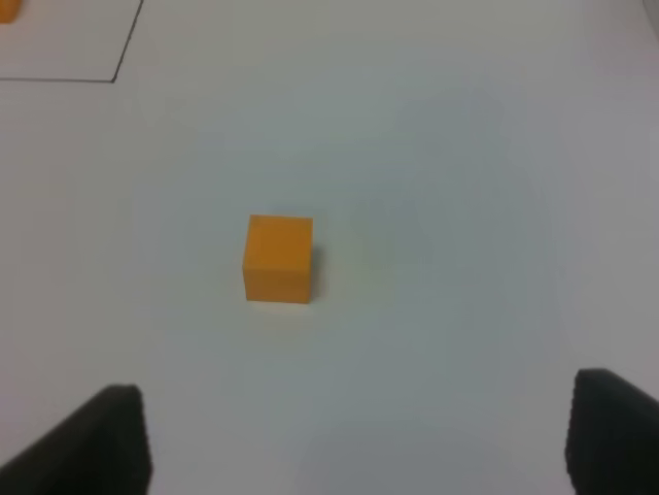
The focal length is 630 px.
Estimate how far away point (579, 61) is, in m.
0.569
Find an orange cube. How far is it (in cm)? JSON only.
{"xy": [278, 258], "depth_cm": 37.8}
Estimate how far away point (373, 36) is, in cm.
57.6
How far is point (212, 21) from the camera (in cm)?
57.8
